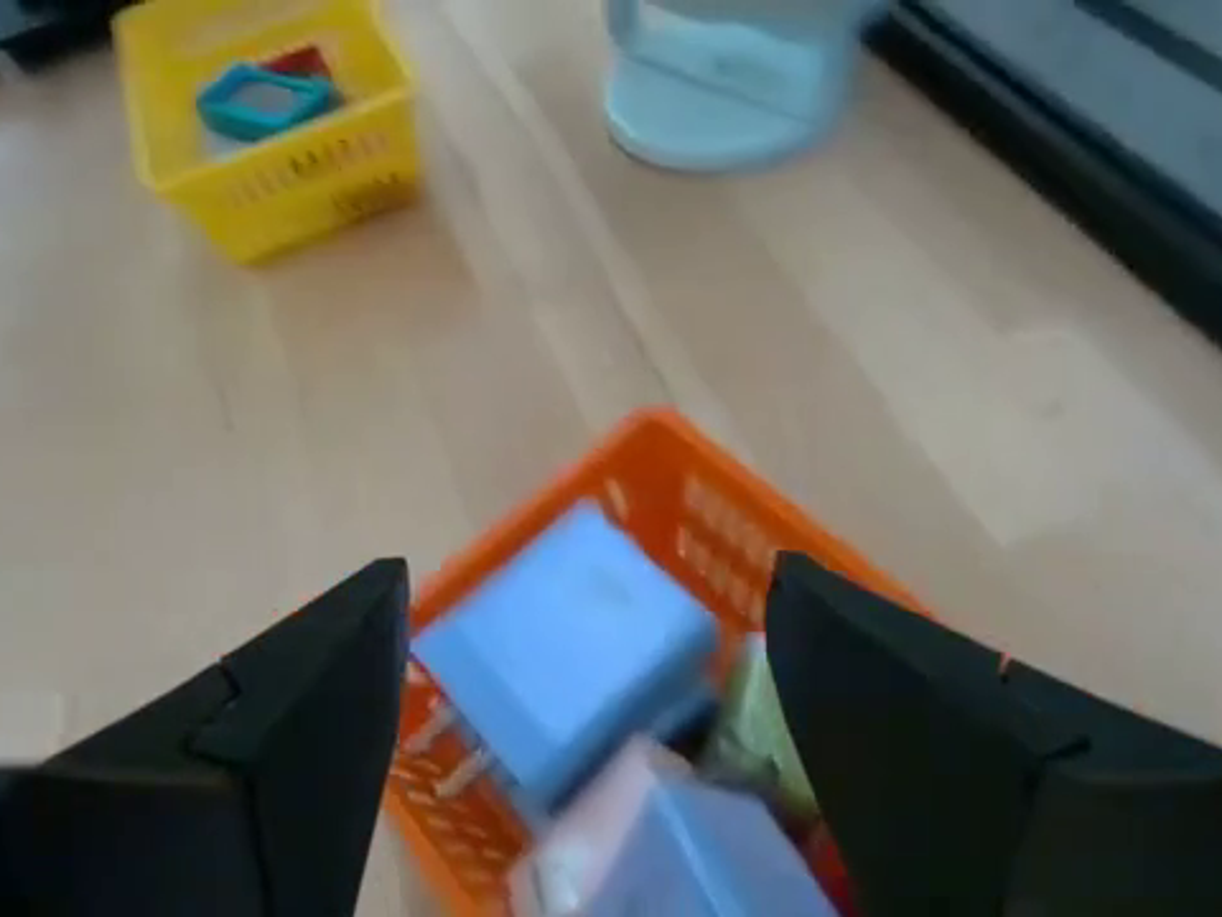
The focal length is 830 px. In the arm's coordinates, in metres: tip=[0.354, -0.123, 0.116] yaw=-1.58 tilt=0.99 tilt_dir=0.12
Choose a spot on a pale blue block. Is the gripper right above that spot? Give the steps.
Pale blue block: at (563, 640)
Spot straight below the gripper: (639, 752)
Offset right in the picture ≈ -0.014 m
Offset up in the picture ≈ 0.023 m
Picture right, in the arm's axes = (cos(yaw), sin(yaw)) = (cos(-1.58), sin(-1.58)) = (-0.009, -1.000)
Picture up, in the arm's axes = (-sin(yaw), cos(yaw)) = (1.000, -0.009)
Move = offset right · picture right + offset up · picture up = -0.014 · (-0.009, -1.000) + 0.023 · (1.000, -0.009) = (0.023, 0.014) m
Goal = tip + move = (0.354, -0.123) + (0.023, 0.014) = (0.377, -0.109) m
Distance to move = √(0.023² + 0.014²) = 0.027 m
Lined up (within 0.02 m)? 0.027 ≥ 0.02, so no
